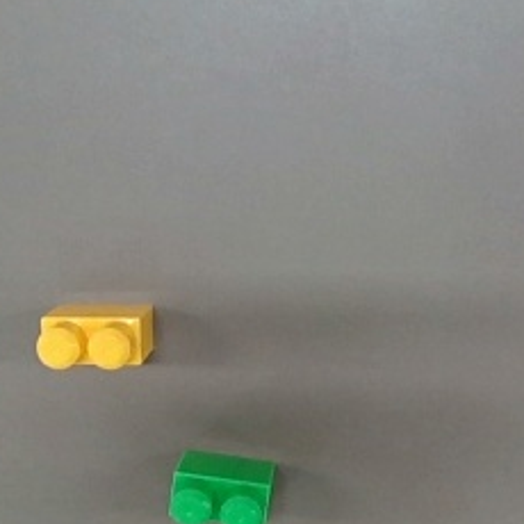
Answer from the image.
Operator: How broad is the small green brick?
Robot: 6.3 cm
Operator: How far back from the lens is the small green brick?
Robot: 55.2 cm
